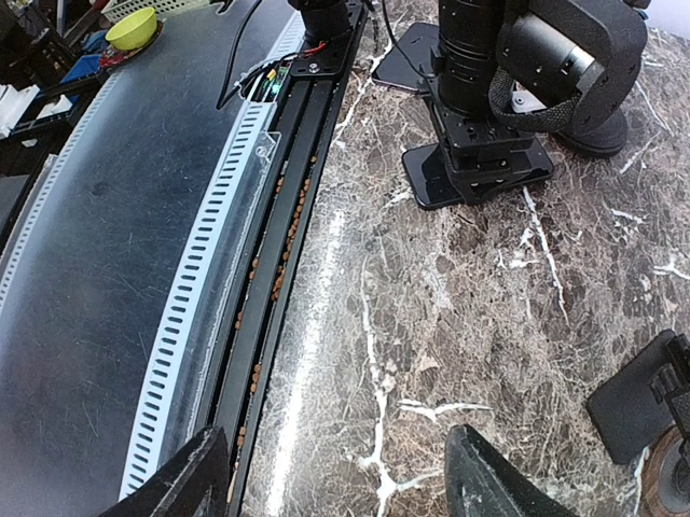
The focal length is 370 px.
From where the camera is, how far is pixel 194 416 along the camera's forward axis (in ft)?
0.957

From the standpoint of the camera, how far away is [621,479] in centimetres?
20.0

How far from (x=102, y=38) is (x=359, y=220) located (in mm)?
3543

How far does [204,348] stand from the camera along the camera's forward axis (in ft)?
1.038

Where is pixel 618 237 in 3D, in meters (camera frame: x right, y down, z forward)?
(0.270, -0.021, 0.281)

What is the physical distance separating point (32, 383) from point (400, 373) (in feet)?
1.435

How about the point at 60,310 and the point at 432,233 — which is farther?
the point at 60,310

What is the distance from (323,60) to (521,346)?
40.4cm

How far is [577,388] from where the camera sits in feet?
0.794

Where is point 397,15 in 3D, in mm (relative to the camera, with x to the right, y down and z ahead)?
(95, -371, 473)

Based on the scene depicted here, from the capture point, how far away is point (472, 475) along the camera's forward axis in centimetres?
7.4

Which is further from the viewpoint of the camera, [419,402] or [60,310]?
[60,310]

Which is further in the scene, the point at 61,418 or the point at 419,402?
the point at 61,418

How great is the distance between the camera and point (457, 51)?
0.197 meters

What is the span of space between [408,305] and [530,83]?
7.73 inches

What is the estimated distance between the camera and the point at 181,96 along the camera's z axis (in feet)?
1.570

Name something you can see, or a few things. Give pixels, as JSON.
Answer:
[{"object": "slotted cable rail", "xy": [205, 268]}]

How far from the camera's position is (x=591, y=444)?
0.221m
